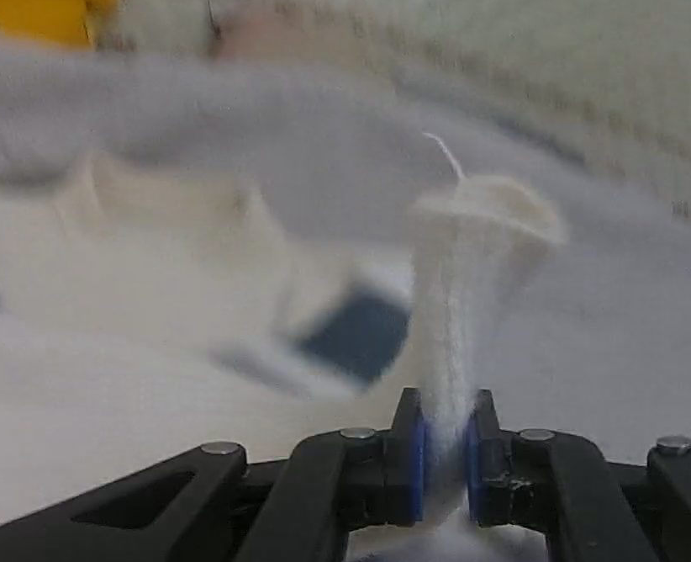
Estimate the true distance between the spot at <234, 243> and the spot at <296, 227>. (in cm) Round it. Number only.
6

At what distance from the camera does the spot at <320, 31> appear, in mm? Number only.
806

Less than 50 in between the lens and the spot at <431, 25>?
yes

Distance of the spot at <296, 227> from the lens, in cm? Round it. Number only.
57

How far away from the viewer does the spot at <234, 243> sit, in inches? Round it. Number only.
21

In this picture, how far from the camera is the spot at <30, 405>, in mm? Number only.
335

